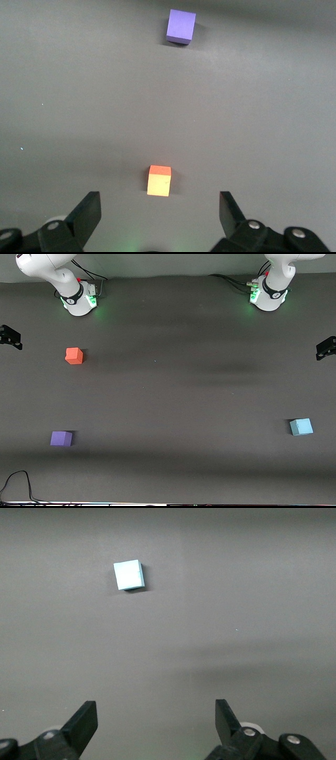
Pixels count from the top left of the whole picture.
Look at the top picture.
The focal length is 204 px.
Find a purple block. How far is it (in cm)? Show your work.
Location: (181, 25)
Edges: (167, 25), (193, 30)
Apparent size = √((193 - 167)² + (30 - 25)²) = 26 px
Physical size ≈ 6.2 cm
Distance = focal length · physical size / apparent size = 204 · 6.2 / 26 = 48.6 cm
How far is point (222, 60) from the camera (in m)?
0.554
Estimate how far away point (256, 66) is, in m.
0.559
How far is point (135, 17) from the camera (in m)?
0.528
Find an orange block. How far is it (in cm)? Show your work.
Location: (159, 181)
Edges: (157, 195), (160, 166)
Apparent size = √((160 - 157)² + (195 - 166)²) = 29 px
Physical size ≈ 8.4 cm
Distance = focal length · physical size / apparent size = 204 · 8.4 / 29 = 59.1 cm
